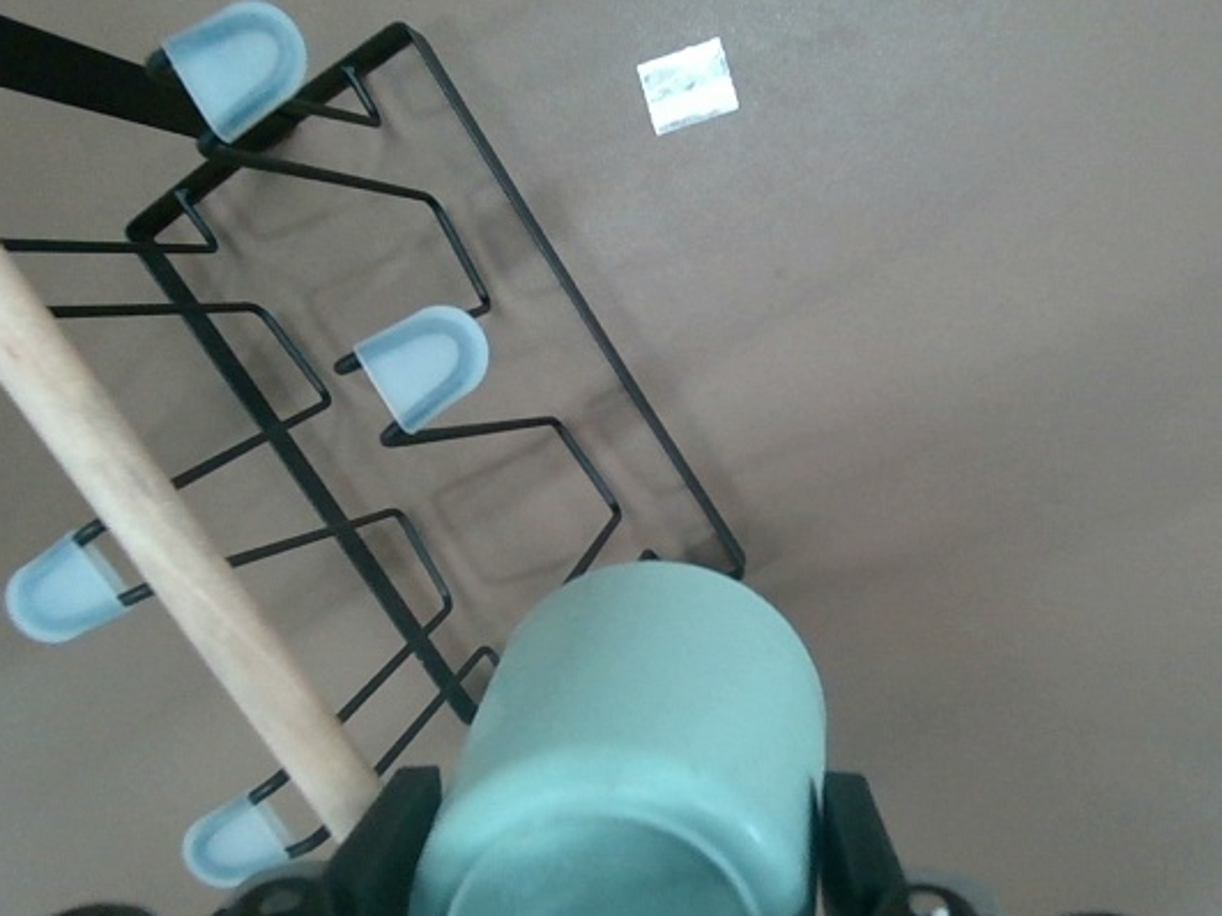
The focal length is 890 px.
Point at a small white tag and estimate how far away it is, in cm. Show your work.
Pixel: (691, 88)
Edges: (644, 101), (731, 72)
Span in the image = √((731 - 644)² + (101 - 72)²) = 92 px
Real span ≈ 3.1 cm
Depth = focal length × real span / span in the image = 890 × 3.1 / 92 = 30.0 cm
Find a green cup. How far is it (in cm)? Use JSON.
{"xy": [622, 820], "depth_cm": 12.4}
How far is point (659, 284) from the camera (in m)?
0.319
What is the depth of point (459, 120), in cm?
31.3
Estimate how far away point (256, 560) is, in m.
0.357
